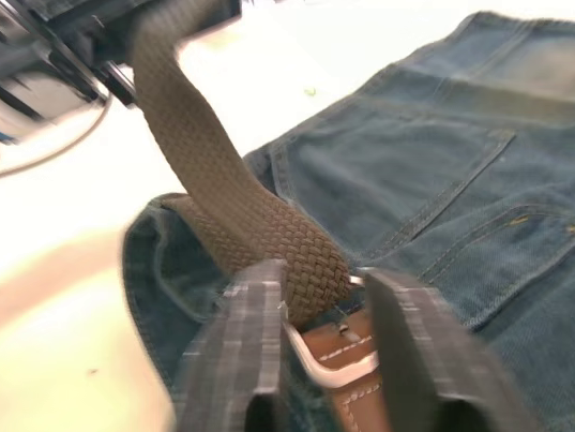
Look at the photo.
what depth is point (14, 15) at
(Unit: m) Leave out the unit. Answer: 0.176
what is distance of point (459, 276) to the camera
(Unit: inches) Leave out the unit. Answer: 8.1
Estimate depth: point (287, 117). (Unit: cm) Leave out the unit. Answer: 39.7
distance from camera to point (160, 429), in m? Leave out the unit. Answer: 0.186
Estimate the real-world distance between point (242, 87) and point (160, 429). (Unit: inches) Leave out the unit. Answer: 15.0
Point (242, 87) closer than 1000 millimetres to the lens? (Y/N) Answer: Y
